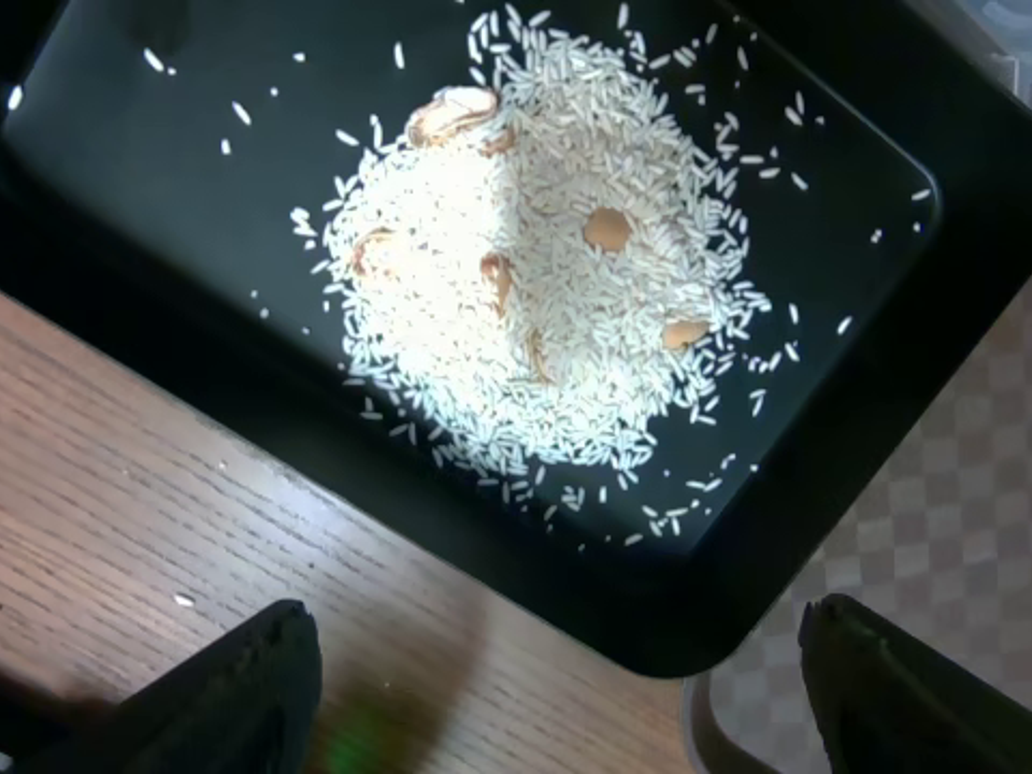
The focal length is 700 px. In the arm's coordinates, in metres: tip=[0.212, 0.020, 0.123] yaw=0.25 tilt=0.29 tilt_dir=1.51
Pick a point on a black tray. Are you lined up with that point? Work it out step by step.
Black tray: pixel (155, 207)
Going straight down, the gripper lands at: (516, 421)
Error right in the image ≈ -0.107 m
Error up in the image ≈ 0.066 m
Image right, in the arm's axes = (cos(yaw), sin(yaw)) = (cos(0.25), sin(0.25)) = (0.969, 0.247)
Image up, in the arm's axes = (-sin(yaw), cos(yaw)) = (-0.247, 0.969)
Move = error right × image right + error up × image up = -0.107 × (0.969, 0.247) + 0.066 × (-0.247, 0.969) = (-0.120, 0.038) m
Goal = tip + move = (0.212, 0.020) + (-0.120, 0.038) = (0.092, 0.058) m
Distance to move = √((-0.120)² + 0.038²) = 0.126 m
Lined up (within 0.02 m)? 0.126 ≥ 0.02, so no
